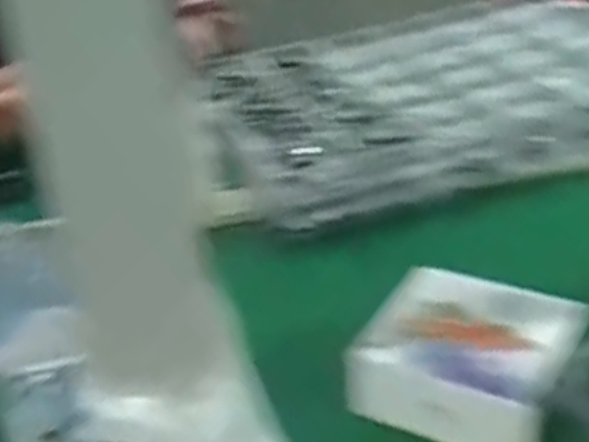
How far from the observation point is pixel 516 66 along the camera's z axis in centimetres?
85.5

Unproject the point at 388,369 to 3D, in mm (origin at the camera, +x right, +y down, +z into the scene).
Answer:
(53, 84, 514)

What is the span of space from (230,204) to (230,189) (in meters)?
0.012

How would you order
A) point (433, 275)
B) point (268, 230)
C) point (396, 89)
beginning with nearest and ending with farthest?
point (433, 275) → point (268, 230) → point (396, 89)

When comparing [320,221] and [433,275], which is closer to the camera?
[433,275]

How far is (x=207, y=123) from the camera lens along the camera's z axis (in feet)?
2.347

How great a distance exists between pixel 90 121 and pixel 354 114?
285 mm

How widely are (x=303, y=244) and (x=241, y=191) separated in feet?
0.258

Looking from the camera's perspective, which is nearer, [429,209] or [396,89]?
[429,209]

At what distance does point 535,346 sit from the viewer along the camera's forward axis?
0.528 meters

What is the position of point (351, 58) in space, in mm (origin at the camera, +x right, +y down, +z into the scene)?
(57, -162, 905)

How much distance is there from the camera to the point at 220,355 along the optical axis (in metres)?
0.295

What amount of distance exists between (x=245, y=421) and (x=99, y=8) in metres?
0.240

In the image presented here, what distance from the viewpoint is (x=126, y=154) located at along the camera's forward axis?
64.8 centimetres

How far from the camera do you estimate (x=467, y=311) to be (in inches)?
22.22

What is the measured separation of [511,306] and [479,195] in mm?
192

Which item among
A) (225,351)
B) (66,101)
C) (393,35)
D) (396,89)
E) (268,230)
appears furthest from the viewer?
(393,35)

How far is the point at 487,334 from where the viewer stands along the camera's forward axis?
1.753ft

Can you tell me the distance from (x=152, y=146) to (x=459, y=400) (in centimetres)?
29.0

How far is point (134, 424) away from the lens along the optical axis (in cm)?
29.0

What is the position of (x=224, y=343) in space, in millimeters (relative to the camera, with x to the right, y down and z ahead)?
(-23, 39, 295)

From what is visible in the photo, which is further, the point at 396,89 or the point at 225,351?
the point at 396,89

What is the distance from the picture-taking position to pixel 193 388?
294mm
